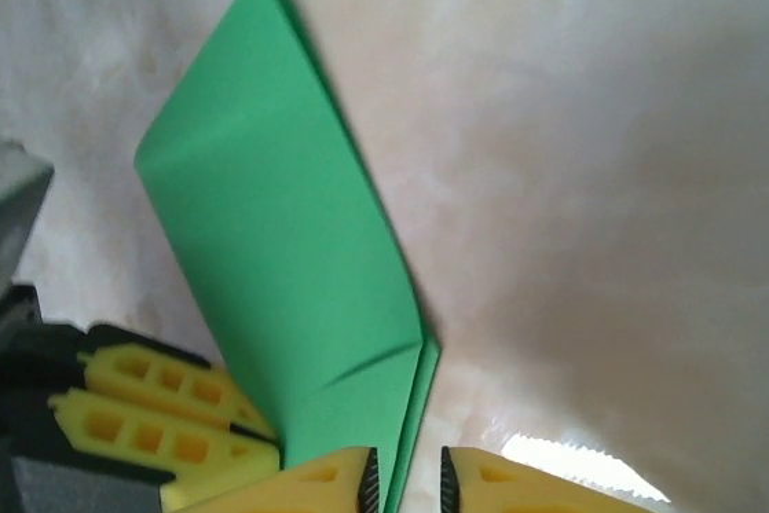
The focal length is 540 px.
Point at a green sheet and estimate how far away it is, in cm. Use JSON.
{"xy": [259, 186], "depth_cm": 15.0}
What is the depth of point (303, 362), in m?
0.154
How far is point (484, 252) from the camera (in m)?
0.106
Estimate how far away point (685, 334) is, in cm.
8.4
